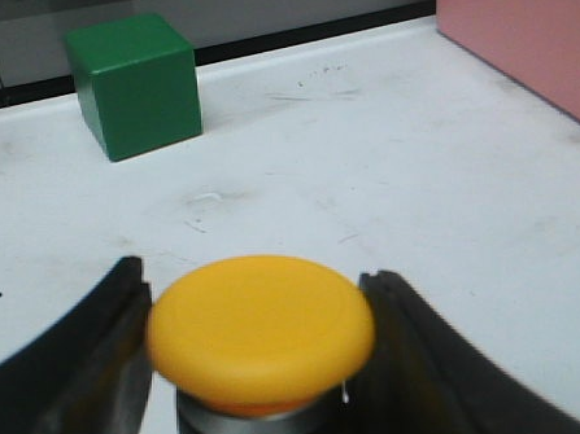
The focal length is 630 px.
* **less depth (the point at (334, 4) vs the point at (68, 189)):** the point at (68, 189)
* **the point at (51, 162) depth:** 30.4 cm
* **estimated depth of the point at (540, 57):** 32.1 cm
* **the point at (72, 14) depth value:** 33.3 cm
